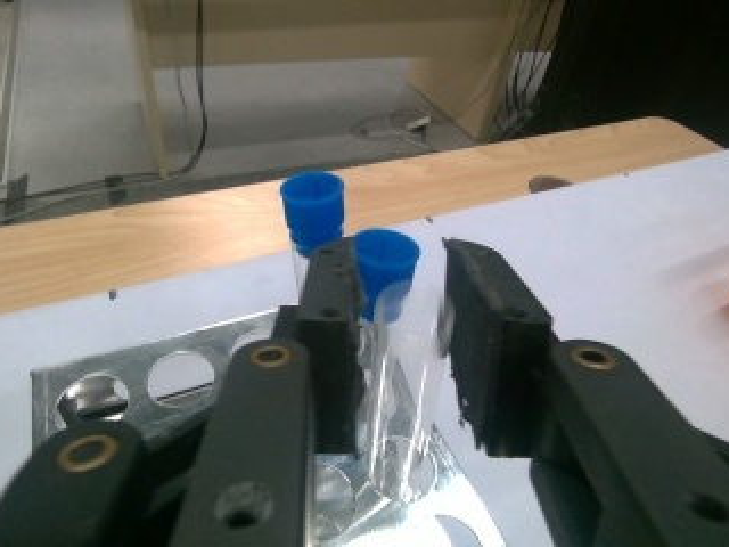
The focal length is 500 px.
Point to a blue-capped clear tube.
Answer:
[392,343]

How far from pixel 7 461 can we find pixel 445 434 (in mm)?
178

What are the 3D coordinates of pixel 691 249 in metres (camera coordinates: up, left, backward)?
(0.017, -0.228, -0.349)

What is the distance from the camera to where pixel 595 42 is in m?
1.26

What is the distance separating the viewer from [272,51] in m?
1.39

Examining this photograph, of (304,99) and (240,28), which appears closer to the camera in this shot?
(240,28)

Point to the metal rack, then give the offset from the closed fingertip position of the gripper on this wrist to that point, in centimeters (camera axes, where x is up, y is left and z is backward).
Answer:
[151, 381], offset (-2.9, 6.7, -2.7)

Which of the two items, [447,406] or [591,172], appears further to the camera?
[591,172]

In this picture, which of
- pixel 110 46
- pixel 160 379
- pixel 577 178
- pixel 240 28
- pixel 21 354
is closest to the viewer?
pixel 160 379

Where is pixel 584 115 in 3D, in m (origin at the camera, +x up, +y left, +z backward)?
(0.443, -0.614, -1.395)

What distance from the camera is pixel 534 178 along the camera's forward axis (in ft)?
1.43

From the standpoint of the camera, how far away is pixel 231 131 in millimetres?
1747

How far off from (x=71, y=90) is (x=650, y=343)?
215.7 cm

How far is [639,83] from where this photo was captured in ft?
4.08

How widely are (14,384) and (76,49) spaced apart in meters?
2.46

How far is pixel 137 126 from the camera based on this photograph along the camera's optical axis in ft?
5.59

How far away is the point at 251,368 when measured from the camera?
0.07 m

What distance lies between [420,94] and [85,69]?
55.16 inches

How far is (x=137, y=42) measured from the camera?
1230 mm
